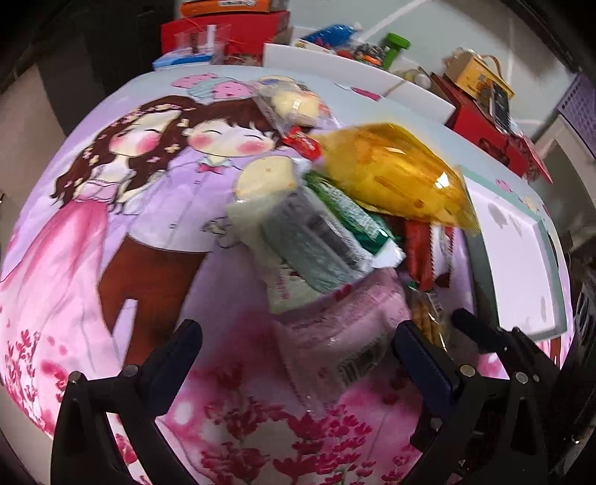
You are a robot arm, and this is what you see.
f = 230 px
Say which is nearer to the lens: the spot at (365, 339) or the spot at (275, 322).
The spot at (365, 339).
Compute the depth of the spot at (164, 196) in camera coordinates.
~17.2 cm.
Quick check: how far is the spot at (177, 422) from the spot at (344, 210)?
~17.0 cm.
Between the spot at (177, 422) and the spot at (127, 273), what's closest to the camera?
The spot at (177, 422).
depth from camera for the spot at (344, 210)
~11.1 cm.
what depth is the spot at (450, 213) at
~11.6 cm.
